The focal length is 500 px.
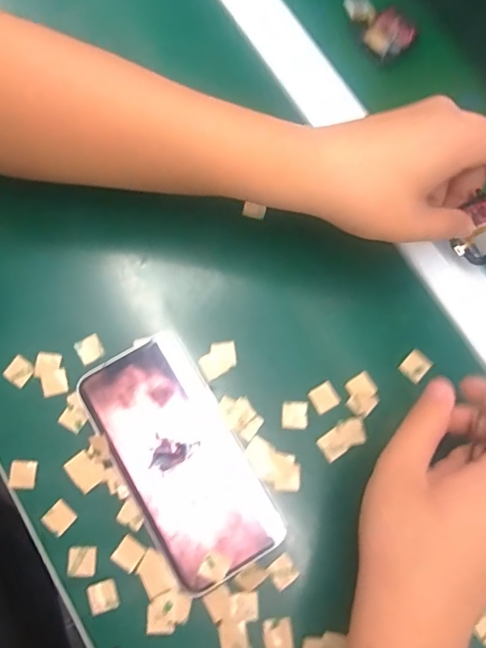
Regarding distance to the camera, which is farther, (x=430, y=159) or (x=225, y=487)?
(x=225, y=487)

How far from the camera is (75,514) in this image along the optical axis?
293mm

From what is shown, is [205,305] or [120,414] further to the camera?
[205,305]

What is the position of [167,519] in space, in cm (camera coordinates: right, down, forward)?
(-4.6, 11.6, 29.0)

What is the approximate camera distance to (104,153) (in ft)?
0.93

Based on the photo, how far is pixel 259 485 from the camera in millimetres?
304

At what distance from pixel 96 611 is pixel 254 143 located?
277mm

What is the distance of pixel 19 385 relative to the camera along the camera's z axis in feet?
1.01

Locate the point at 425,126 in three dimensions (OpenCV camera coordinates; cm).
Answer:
(9.5, -10.4, 27.1)

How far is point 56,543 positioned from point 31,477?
0.04 m

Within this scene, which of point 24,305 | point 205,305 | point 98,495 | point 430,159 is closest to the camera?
point 430,159

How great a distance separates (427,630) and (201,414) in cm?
15.9

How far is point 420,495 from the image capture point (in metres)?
0.24

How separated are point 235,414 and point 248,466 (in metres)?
0.03

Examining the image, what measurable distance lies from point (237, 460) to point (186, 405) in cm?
4.6

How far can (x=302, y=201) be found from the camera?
10.76 inches

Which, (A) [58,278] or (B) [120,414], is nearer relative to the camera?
(B) [120,414]

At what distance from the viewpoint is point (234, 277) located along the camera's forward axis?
376 mm

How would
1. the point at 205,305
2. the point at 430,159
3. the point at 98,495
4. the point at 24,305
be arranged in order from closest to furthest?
the point at 430,159, the point at 98,495, the point at 24,305, the point at 205,305

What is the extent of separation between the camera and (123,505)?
29.6cm

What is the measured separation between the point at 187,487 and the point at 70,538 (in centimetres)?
7.6

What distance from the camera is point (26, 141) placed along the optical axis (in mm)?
274

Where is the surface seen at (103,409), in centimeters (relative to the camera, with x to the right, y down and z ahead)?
(-8.7, 5.2, 29.9)
